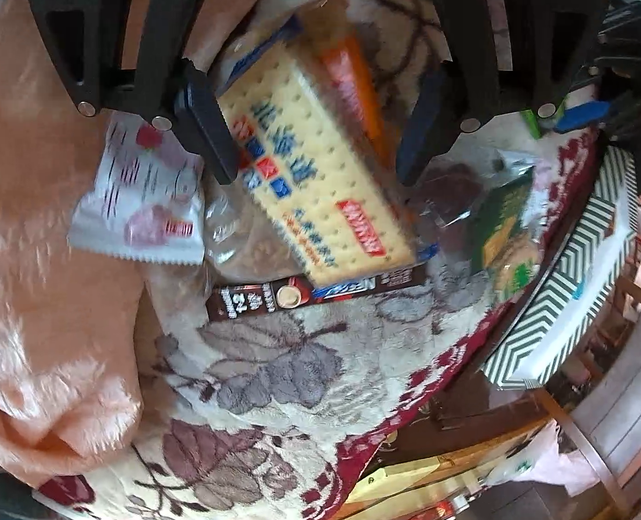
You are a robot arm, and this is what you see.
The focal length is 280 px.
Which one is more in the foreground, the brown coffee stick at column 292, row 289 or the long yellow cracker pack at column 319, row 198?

long yellow cracker pack

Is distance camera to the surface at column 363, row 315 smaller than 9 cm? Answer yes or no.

no

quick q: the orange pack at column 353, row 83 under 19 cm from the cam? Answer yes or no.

yes

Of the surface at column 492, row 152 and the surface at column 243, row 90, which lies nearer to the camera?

surface at column 243, row 90

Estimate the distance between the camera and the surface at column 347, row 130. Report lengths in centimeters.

9.7

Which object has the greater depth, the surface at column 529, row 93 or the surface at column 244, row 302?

surface at column 244, row 302

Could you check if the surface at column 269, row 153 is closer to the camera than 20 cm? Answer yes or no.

yes

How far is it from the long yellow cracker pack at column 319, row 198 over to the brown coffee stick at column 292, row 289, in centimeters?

7.5

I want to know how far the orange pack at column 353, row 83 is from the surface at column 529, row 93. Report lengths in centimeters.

6.8

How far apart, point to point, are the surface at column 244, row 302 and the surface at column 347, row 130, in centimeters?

12.1

